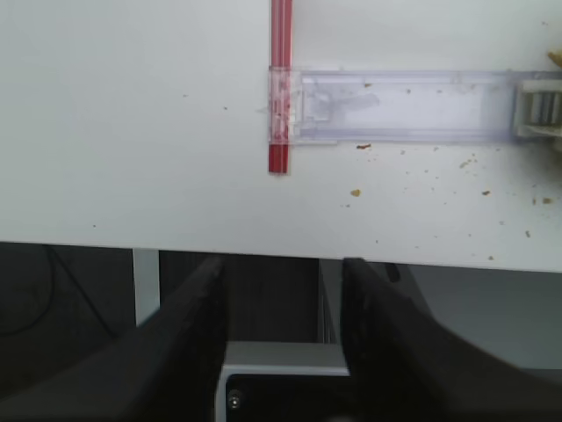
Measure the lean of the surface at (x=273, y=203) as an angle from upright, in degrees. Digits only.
90

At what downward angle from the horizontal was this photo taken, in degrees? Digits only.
74

